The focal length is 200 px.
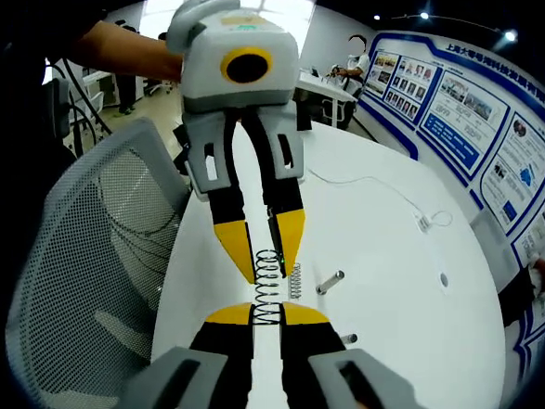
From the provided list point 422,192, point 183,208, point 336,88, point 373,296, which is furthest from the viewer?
point 336,88

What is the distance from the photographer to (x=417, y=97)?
2.030 meters

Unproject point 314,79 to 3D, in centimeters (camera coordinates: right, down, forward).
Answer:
(56.8, -169.8, 221.3)

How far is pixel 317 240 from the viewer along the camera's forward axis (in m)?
0.331

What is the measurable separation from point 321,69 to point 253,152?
446.6 centimetres

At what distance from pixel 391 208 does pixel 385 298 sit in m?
0.276

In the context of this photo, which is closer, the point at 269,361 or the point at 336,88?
the point at 269,361

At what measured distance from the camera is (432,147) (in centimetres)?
187.5

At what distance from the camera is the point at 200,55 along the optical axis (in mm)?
75

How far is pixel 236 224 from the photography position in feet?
0.415

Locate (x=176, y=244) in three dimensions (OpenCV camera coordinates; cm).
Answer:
(-14.3, 5.9, 26.4)

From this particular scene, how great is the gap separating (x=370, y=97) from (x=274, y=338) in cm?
448.5

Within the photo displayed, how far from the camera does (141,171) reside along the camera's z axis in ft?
0.805

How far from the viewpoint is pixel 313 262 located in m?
0.298

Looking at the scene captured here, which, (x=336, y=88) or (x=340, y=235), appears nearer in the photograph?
(x=340, y=235)

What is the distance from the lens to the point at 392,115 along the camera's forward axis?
8.851 feet

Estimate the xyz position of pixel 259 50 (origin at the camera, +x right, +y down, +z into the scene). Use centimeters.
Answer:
(-0.6, -8.1, 7.9)

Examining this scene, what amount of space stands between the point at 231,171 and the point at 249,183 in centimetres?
26.3

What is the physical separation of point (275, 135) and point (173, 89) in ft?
14.750

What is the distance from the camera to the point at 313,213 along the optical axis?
375mm

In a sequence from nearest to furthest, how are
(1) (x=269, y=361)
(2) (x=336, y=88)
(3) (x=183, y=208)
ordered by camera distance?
1. (1) (x=269, y=361)
2. (3) (x=183, y=208)
3. (2) (x=336, y=88)

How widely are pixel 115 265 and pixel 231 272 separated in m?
0.170

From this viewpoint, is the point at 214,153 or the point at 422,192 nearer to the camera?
the point at 214,153
